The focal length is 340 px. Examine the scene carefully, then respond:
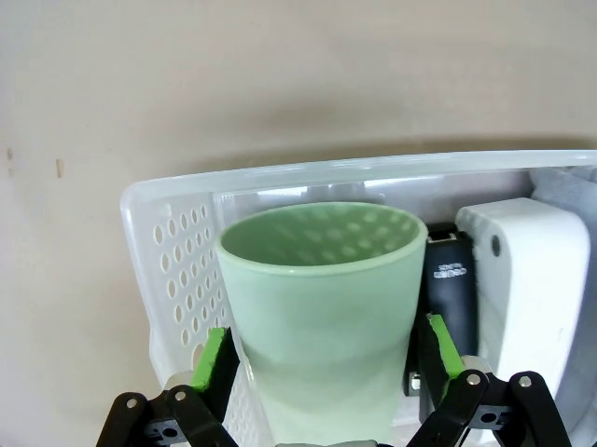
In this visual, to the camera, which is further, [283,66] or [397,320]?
[283,66]

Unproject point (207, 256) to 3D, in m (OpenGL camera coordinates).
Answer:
(-0.050, -0.015, -0.181)

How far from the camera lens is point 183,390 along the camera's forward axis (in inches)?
3.61

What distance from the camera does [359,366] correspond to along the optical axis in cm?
10.9

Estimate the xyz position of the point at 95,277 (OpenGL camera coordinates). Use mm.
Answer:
(-142, -34, -205)

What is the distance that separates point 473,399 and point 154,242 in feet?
0.419

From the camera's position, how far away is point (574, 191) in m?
0.126

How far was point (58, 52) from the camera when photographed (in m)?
0.169

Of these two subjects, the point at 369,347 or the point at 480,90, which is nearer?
the point at 369,347

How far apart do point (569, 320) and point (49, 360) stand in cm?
37.7

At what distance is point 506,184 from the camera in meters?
0.178

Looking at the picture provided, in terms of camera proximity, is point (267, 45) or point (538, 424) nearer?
point (538, 424)

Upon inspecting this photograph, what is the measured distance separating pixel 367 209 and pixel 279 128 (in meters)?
0.078

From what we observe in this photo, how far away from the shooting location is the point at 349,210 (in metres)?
0.133

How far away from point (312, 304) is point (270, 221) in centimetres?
4.9

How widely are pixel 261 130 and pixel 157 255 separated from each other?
0.089 metres

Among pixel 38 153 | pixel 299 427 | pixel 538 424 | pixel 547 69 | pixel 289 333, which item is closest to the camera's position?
pixel 538 424

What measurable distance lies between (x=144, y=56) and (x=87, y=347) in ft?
0.717

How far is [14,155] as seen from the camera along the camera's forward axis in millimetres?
187

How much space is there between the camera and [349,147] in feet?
0.590

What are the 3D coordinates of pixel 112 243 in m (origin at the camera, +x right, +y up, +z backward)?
(-0.122, -0.010, -0.199)

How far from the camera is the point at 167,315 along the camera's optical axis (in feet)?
0.446

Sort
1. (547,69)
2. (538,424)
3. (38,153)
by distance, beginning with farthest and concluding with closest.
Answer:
(38,153) → (547,69) → (538,424)
